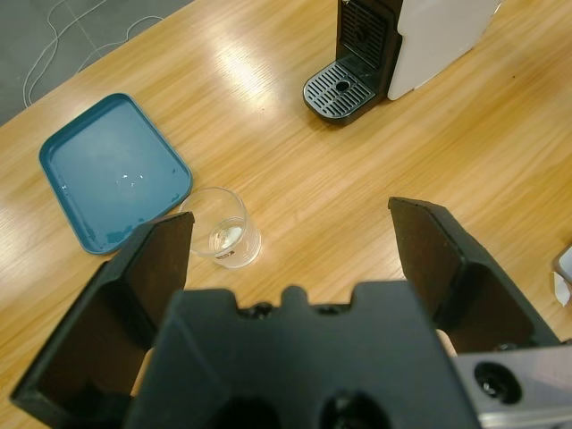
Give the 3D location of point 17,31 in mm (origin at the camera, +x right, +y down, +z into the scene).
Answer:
(-2008, -1463, 1792)

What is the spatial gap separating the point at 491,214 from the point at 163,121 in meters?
0.467

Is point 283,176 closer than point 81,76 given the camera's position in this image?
Yes

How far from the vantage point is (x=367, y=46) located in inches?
12.27

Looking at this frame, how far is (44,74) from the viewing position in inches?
62.61

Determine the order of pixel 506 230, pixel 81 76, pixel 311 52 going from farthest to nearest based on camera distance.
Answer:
pixel 81 76 > pixel 311 52 > pixel 506 230

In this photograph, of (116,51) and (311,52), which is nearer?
(311,52)

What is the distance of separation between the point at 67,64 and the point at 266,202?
6.834 ft

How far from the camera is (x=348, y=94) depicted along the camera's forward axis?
1.173 feet

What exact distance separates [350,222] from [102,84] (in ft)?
1.559

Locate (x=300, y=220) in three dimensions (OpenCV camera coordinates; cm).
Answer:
(1.1, -1.4, 33.6)

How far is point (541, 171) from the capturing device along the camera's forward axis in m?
0.322

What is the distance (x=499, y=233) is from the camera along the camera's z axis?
1.001 feet

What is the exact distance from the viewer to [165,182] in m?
0.371

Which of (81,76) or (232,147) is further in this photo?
(81,76)

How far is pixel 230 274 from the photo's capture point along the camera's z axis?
32.5 cm

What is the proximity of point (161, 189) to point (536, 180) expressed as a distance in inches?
19.01

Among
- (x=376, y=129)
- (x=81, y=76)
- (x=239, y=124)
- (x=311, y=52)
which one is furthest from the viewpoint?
(x=81, y=76)

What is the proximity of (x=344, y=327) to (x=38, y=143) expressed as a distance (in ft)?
1.906

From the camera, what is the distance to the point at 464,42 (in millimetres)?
355

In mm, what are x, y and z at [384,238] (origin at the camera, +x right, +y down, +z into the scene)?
(111, 8, 318)

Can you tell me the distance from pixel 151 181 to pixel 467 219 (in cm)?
41.5

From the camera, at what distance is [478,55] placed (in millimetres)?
384
